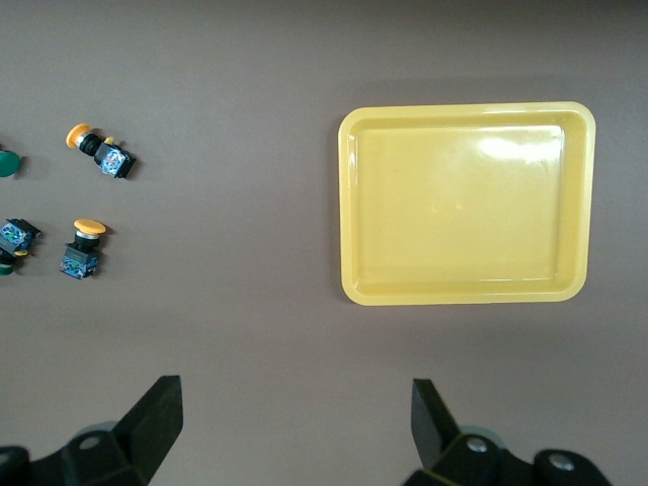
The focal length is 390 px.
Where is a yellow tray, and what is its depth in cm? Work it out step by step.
Location: (466, 203)
Edge pixels: (339, 207), (591, 200)
Size in pixels = √((591 − 339)² + (207 − 200)²) = 252 px
Physical size ≈ 33.9 cm
Distance = focal length × physical size / size in pixels = 390 × 33.9 / 252 = 52.5 cm
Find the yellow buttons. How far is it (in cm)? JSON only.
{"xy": [82, 248], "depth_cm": 54.4}
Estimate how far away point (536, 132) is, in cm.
53.3
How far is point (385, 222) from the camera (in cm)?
55.4
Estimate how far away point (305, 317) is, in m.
0.575
